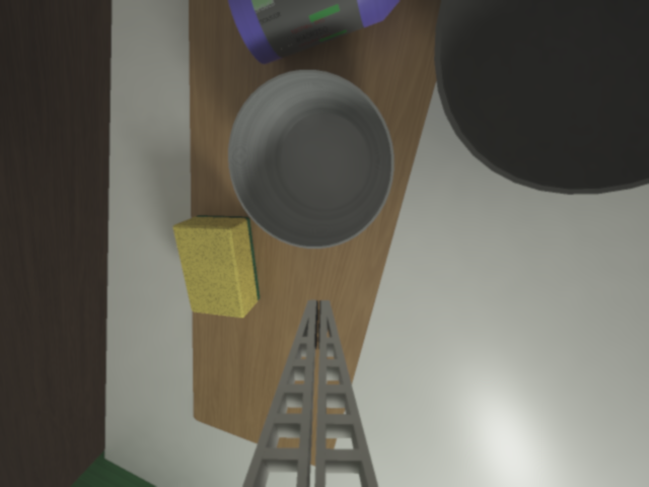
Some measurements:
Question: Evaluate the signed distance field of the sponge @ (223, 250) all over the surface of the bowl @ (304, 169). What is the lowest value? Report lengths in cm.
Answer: 4

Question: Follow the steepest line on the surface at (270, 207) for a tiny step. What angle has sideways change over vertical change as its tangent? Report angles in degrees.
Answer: 21

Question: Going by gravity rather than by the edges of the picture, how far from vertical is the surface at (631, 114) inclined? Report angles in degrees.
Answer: 42

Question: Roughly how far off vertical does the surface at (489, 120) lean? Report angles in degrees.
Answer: 48

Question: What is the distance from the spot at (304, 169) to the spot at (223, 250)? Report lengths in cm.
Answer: 10

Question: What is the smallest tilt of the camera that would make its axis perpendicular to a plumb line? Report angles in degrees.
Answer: 65

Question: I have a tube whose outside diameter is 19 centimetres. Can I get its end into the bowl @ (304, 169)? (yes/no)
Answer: No

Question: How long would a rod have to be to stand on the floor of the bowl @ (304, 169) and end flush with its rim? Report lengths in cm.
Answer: 5

